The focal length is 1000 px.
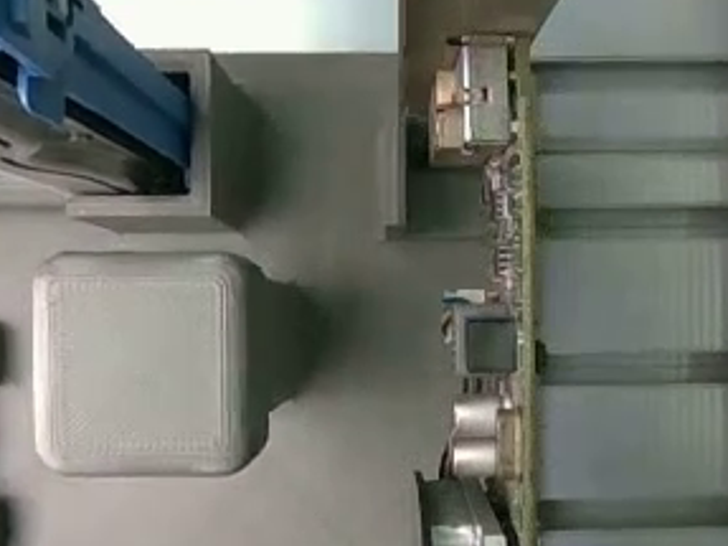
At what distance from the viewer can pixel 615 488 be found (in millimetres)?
268

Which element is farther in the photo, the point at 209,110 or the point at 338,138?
the point at 338,138

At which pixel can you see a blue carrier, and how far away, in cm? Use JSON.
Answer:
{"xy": [13, 3], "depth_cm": 12.6}

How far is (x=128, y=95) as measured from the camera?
189 millimetres

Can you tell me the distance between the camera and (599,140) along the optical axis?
0.27 metres

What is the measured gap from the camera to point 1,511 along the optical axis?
0.886 ft

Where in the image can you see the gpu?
(488, 204)

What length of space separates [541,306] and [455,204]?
38 mm

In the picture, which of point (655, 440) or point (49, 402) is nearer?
point (49, 402)

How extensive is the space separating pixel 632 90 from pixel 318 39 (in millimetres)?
86

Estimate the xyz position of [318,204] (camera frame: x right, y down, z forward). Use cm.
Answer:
(-1.2, -1.8, 27.0)

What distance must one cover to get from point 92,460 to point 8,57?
0.06 metres

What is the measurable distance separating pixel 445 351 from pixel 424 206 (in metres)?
0.04

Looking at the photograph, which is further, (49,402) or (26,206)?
(26,206)

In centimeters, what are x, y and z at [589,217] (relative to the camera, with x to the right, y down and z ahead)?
(6.2, -1.5, 27.1)

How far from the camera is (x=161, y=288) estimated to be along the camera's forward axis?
0.13 m

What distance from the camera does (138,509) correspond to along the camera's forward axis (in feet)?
0.89

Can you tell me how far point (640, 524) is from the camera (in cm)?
26.7

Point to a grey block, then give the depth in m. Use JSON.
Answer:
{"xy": [143, 359], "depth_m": 0.128}

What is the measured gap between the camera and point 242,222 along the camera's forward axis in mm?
267
